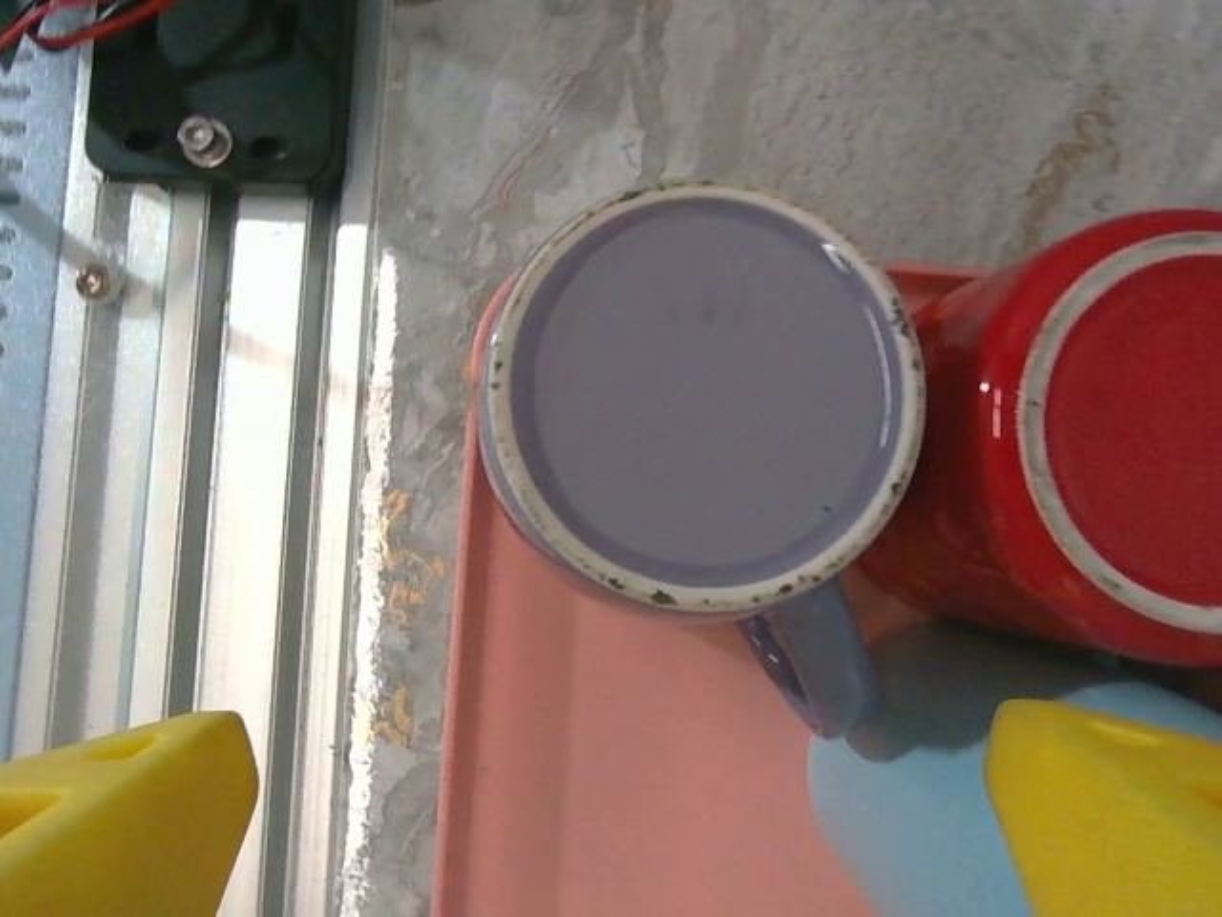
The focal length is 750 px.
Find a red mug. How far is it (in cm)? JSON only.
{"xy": [1119, 449], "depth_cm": 12.8}
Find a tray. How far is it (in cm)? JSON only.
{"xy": [573, 803], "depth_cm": 19.9}
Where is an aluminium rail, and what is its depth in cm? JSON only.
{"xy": [210, 440], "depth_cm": 20.9}
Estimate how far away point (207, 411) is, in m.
0.210
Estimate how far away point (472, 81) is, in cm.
22.0
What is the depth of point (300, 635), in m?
0.206
